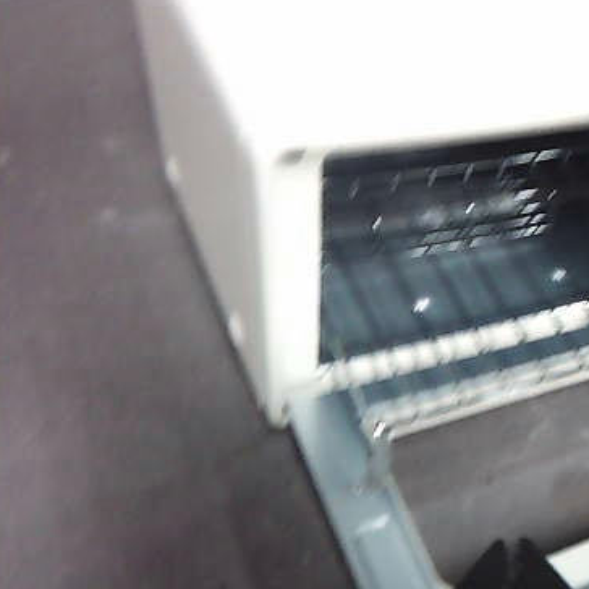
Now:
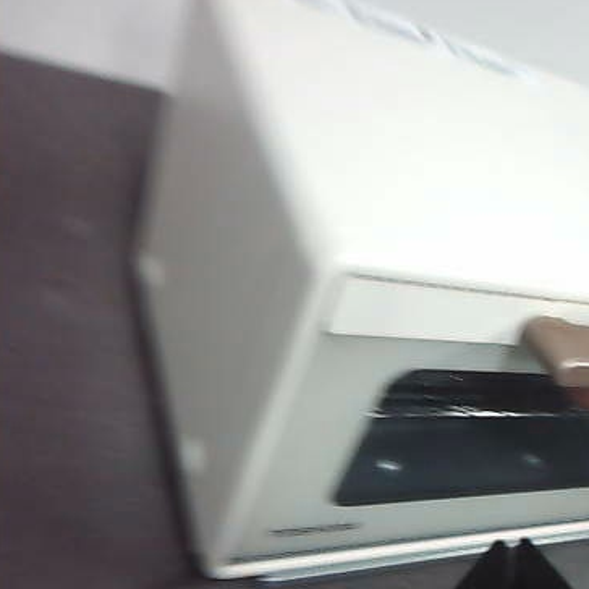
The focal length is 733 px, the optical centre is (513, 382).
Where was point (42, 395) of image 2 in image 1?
[117, 303]
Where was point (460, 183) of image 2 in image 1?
[388, 27]
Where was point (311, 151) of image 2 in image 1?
[233, 35]
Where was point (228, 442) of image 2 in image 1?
[250, 317]
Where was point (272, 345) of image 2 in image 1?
[246, 227]
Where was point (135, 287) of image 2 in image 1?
[172, 189]
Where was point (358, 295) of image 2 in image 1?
[298, 167]
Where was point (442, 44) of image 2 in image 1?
out of view
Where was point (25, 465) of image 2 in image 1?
[116, 364]
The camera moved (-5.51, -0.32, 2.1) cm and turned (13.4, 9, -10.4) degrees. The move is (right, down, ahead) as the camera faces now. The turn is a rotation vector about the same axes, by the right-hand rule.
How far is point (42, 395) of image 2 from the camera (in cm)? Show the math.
In image 1: (117, 303)
Lens distortion: small
Corrected for the turn = (117, 303) rotated by (-13.4, -9, 10.4) degrees = (-34, 387)
Disparity in x = -34 - 42 = -76 px
Pixels from centre = -34 - 513 = -547 px
Depth = (focal length × move right - pixels from centre × move ahead) / disparity = (733 × (-5.51) - (-547) × 2.1) / (-76) = (-4038.83 - (-1148.7)) / (-76) = -2890.13 / (-76) = 38.0 cm
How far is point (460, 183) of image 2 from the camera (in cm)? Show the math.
In image 1: (388, 27)
Lens distortion: small
Corrected for the turn = (388, 27) rotated by (-13.4, -9, 10.4) degrees = (330, 187)
Disparity in x = 330 - 460 = -130 px
Pixels from centre = 330 - 513 = -183 px
Depth = (focal length × move right - pixels from centre × move ahead) / disparity = (733 × (-5.51) - (-183) × 2.1) / (-130) = (-4038.83 - (-384.3)) / (-130) = -3654.53 / (-130) = 28.1 cm
